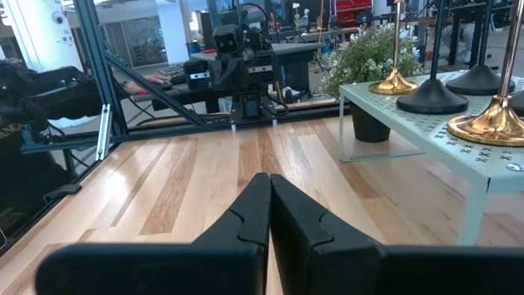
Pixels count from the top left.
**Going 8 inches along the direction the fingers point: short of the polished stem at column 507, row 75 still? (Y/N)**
N

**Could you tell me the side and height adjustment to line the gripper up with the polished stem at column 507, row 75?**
7.9 inches to the right, 0.8 inches up

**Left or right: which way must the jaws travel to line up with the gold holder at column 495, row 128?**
right

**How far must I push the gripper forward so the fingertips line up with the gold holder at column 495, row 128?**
4.6 inches

